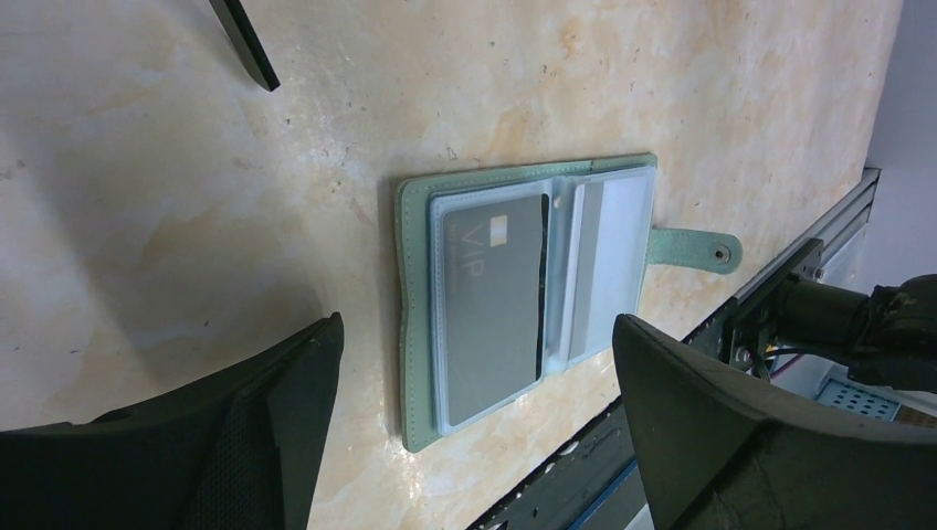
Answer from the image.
Follow the gripper's pointing line: does it get within 4.8 centimeters of the wallet near (528, 240)?
Answer: yep
What's the sideways correction so the jaws line up with the grey card near (493, 234)?
Answer: right 0.6 centimeters
By how much should the gripper move forward to bring its tips level with the grey card near (493, 234)?
Answer: about 4.0 centimeters
